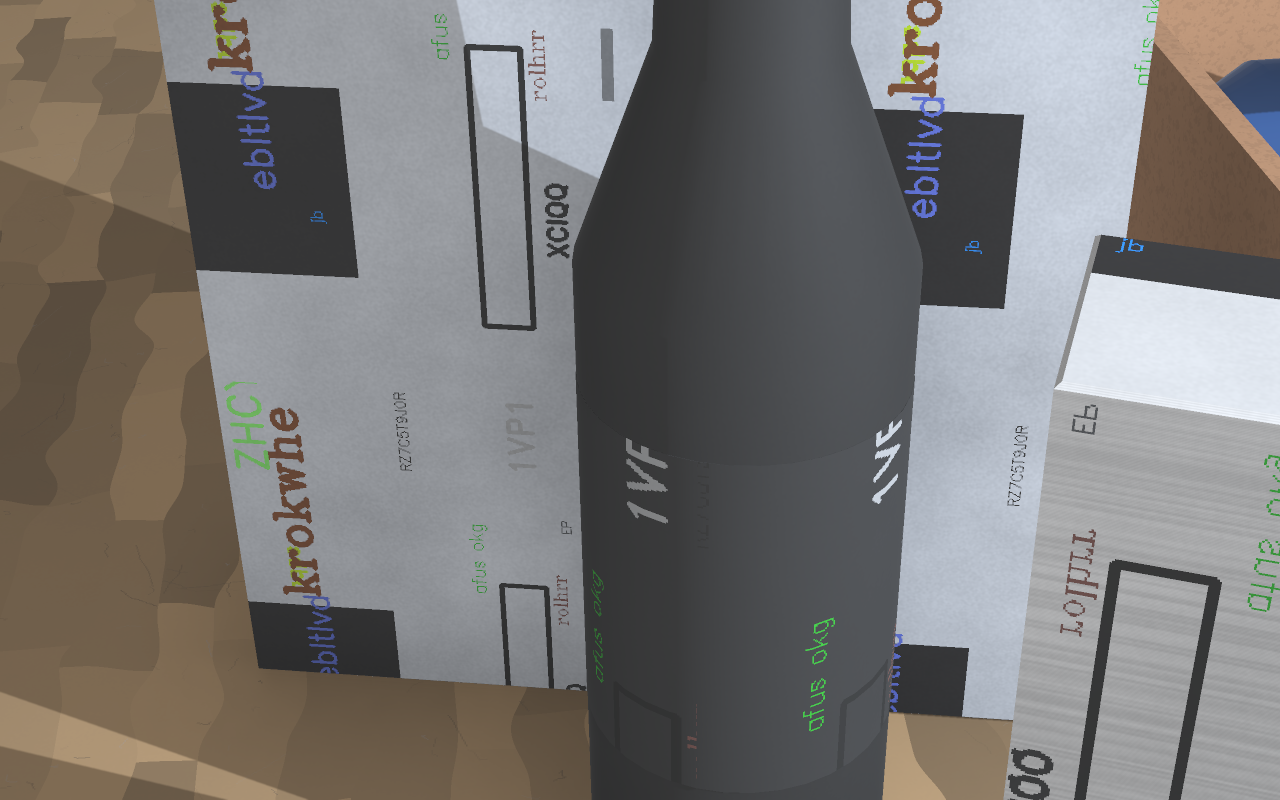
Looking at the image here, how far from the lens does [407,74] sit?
0.38 metres

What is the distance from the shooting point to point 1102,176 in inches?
14.59

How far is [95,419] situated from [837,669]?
267mm

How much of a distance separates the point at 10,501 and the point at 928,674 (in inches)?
9.53

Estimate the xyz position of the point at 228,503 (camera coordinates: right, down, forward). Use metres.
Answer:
(-0.106, 0.027, 0.518)

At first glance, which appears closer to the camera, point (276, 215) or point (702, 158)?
point (702, 158)

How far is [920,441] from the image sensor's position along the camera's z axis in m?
0.41

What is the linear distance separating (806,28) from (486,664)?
198 millimetres

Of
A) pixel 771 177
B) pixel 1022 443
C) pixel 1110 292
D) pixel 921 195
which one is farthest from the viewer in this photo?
pixel 1022 443

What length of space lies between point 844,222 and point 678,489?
54mm

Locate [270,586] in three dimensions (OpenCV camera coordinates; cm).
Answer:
(-8.3, 4.2, 45.0)

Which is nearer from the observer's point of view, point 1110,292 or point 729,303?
point 1110,292

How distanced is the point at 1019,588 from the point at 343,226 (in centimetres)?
16.0

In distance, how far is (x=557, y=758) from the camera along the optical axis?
0.44 meters

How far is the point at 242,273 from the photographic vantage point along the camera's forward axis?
1.326ft

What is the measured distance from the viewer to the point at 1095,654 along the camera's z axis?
252mm

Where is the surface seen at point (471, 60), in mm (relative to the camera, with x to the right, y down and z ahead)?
(-31, -63, 372)

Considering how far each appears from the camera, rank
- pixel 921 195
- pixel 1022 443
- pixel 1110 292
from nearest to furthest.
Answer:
1. pixel 1110 292
2. pixel 921 195
3. pixel 1022 443

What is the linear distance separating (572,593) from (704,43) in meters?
0.17

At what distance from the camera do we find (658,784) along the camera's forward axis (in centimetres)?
38.0

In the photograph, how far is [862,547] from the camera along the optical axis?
352 millimetres

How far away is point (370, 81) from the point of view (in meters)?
0.38
